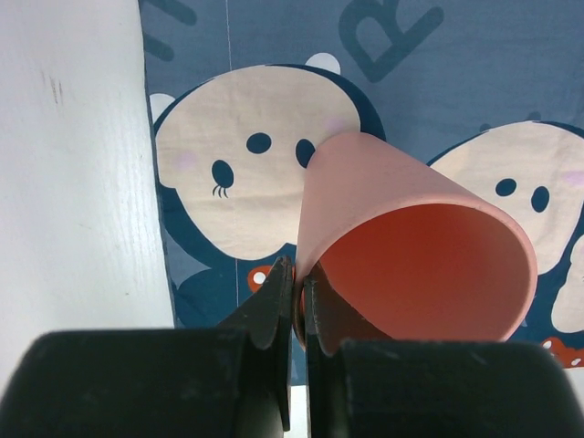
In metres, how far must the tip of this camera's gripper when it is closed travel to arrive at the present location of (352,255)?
0.053

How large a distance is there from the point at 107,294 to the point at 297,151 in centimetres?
17.7

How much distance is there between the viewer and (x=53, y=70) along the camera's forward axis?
0.200m

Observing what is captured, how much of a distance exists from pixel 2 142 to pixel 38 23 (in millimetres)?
75

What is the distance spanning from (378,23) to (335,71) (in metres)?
0.036

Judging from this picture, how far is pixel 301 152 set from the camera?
0.234 meters

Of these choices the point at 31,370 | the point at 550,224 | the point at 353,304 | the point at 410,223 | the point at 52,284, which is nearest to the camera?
the point at 31,370

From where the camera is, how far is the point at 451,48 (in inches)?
8.53

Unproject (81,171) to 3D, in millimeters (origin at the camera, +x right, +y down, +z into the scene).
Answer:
(-137, -31, 225)

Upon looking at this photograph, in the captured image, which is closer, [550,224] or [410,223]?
[410,223]

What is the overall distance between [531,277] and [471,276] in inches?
1.20

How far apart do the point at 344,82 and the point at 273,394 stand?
0.198m

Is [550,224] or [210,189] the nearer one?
[210,189]

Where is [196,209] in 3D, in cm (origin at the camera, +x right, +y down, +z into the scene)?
(-6.8, -0.7, 24.3)

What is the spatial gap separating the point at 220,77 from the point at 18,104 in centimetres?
11.8

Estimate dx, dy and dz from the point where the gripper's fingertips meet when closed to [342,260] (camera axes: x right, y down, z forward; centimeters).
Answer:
(2.3, 0.3, 4.0)

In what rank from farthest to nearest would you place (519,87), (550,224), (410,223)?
(550,224), (519,87), (410,223)

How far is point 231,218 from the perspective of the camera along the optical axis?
248mm

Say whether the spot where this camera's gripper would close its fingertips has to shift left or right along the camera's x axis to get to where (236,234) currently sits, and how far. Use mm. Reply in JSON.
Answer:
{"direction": "left", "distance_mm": 44}

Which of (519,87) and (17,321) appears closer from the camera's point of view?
(519,87)

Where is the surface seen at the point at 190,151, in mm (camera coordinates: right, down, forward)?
(-68, -44, 226)

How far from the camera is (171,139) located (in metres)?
0.222

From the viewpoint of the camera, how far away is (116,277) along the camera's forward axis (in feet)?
0.850

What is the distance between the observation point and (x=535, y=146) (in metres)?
0.248

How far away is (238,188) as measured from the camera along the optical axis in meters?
0.240

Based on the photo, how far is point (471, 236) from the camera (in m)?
0.152

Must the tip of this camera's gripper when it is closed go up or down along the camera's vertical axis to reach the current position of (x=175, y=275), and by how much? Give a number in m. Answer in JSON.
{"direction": "down", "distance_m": 0.022}
